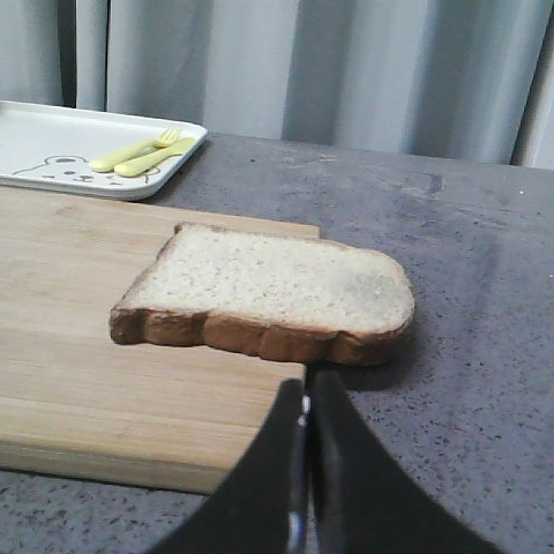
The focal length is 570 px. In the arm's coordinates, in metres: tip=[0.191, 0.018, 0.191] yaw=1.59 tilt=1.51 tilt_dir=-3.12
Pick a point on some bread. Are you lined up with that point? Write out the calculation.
Bread: at (274, 292)
Going straight down, the gripper lands: below the picture
Gap right in the picture ~ -0.016 m
Gap up in the picture ~ 0.155 m
Picture right, in the arm's axes = (cos(yaw), sin(yaw)) = (cos(1.59), sin(1.59)) = (-0.019, 1.000)
Picture up, in the arm's axes = (-sin(yaw), cos(yaw)) = (-1.000, -0.019)
Move = gap right * picture right + gap up * picture up = -0.016 * (-0.019, 1.000) + 0.155 * (-1.000, -0.019) = (-0.155, -0.019) m
Target = tip + move = (0.191, 0.018) + (-0.155, -0.019) = (0.036, -0.001) m
Distance to move = sqrt((-0.155)**2 + (-0.019)**2) = 0.156 m
Lined up (within 0.02 m)? 0.156 >= 0.02, so no
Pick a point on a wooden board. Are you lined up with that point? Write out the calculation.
Wooden board: at (43, 334)
Going straight down, the gripper lands: below the picture
Gap right in the picture ~ -0.118 m
Gap up in the picture ~ 0.127 m
Picture right, in the arm's axes = (cos(yaw), sin(yaw)) = (cos(1.59), sin(1.59)) = (-0.019, 1.000)
Picture up, in the arm's axes = (-sin(yaw), cos(yaw)) = (-1.000, -0.019)
Move = gap right * picture right + gap up * picture up = -0.118 * (-0.019, 1.000) + 0.127 * (-1.000, -0.019) = (-0.125, -0.120) m
Target = tip + move = (0.191, 0.018) + (-0.125, -0.120) = (0.066, -0.102) m
Distance to move = sqrt((-0.125)**2 + (-0.120)**2) = 0.173 m
Lined up (within 0.02 m)? 0.173 >= 0.02, so no
